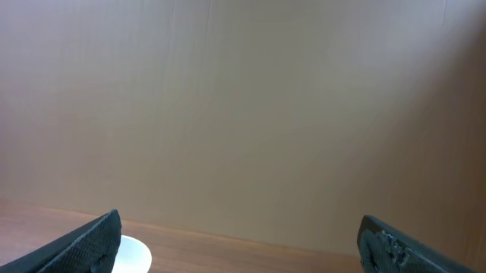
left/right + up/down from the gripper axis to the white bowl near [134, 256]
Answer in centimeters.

left: 17.2 and down: 26.7

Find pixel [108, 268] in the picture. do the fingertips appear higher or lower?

higher

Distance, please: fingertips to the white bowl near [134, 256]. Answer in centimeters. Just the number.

37.7

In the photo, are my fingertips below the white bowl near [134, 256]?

no

